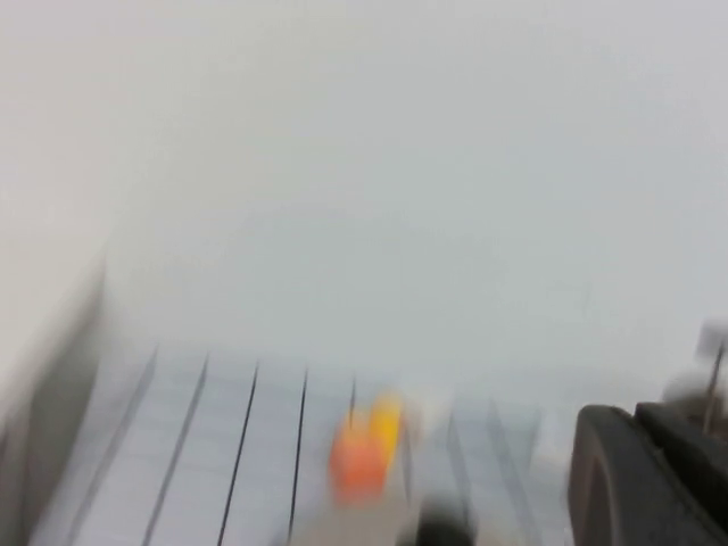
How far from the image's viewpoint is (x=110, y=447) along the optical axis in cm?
58.9

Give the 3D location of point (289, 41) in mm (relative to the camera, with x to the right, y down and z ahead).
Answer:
(-62, -215, 615)

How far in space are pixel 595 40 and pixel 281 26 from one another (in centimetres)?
27.9

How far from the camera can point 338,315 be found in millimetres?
714

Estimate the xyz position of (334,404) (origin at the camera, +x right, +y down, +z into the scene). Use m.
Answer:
(-0.026, 0.129, 0.726)

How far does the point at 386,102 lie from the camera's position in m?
0.64

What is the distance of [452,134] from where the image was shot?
0.65 m

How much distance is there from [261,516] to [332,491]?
0.234 ft

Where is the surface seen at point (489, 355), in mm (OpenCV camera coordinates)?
(139, 78, 733)

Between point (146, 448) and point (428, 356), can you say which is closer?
point (146, 448)

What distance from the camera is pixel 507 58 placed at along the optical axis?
0.62 metres

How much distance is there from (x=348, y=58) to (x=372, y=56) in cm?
2.2

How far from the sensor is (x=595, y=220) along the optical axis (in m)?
0.68

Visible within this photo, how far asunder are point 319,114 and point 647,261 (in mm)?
359

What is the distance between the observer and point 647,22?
2.008 ft

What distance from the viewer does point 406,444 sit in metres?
0.68

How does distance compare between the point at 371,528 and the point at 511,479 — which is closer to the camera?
the point at 371,528

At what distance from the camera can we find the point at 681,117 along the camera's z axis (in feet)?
2.11

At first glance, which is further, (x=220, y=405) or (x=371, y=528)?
(x=220, y=405)

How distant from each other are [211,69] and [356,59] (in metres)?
0.13

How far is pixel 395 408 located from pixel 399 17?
369 millimetres
